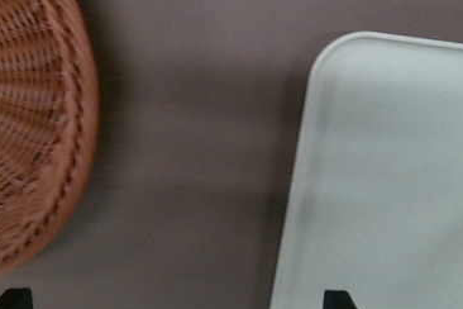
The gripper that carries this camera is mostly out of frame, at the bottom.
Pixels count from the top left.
Prompt: How far is the tray at pixel x=392, y=194 from the end of the gripper fingers?
Response: roughly 22.2 centimetres

